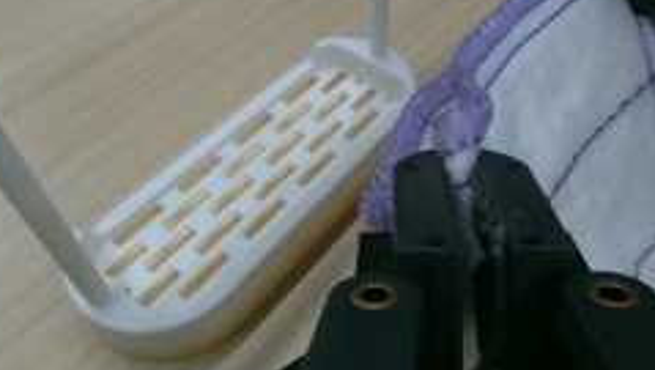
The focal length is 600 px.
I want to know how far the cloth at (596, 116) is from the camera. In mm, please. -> 141 millimeters.
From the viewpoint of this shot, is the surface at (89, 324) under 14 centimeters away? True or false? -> False.
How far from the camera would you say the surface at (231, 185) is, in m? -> 0.250 meters.
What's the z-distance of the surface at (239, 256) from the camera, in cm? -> 22.8 centimeters.
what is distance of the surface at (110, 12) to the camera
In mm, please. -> 339 millimeters.
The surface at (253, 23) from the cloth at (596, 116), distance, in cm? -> 23.1 centimeters.
